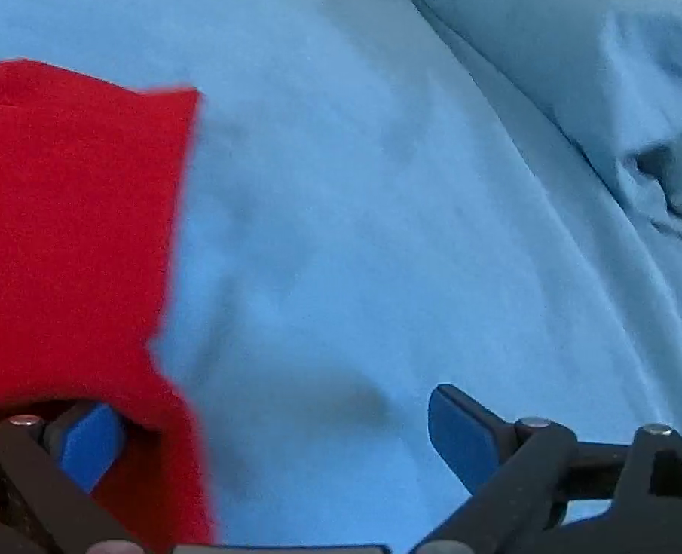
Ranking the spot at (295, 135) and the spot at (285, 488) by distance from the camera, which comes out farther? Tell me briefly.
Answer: The spot at (295, 135).
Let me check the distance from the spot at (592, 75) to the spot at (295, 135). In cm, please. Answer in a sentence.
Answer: I get 17.0 cm.
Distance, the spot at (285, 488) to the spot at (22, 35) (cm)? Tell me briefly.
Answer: 26.8 cm
